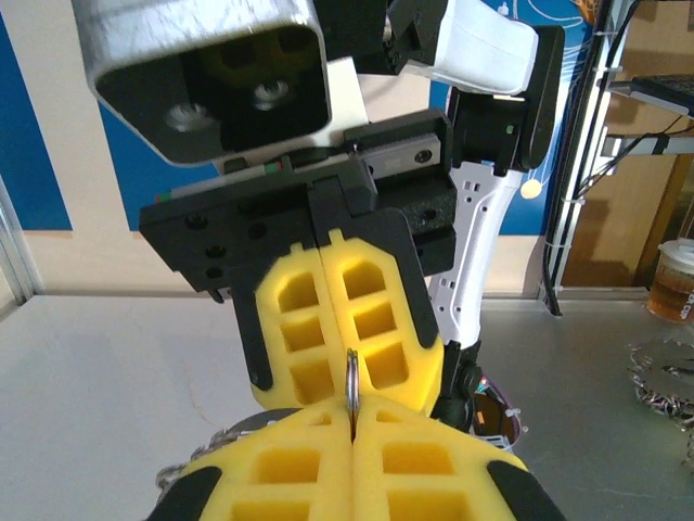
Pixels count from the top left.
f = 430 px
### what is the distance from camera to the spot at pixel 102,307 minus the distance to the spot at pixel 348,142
approximately 65.3 cm

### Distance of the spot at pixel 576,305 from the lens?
approximately 78.9 cm

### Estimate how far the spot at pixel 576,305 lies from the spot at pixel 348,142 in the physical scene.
approximately 78.0 cm

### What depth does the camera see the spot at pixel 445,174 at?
approximately 15.3 cm

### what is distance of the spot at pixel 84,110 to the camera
approximately 70.3 cm

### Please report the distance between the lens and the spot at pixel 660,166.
approximately 90.5 cm

